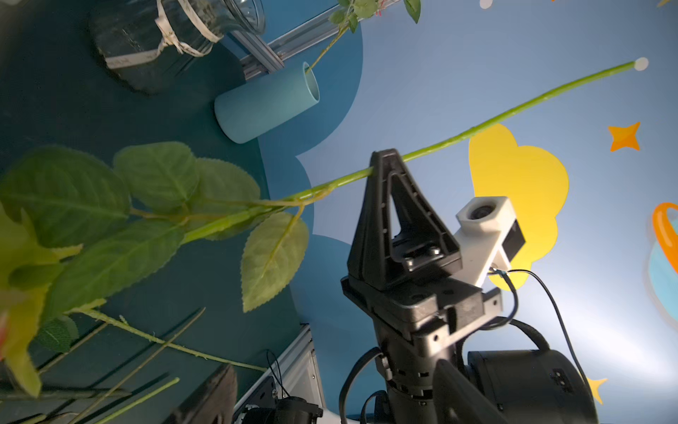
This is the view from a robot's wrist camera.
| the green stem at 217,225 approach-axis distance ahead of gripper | 4.5 cm. |
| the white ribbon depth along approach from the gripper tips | 29.8 cm. |
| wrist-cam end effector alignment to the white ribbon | Left by 25.4 cm, up by 13.3 cm. |
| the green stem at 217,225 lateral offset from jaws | Left by 5.9 cm. |
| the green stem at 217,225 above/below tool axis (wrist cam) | Up by 3.6 cm. |
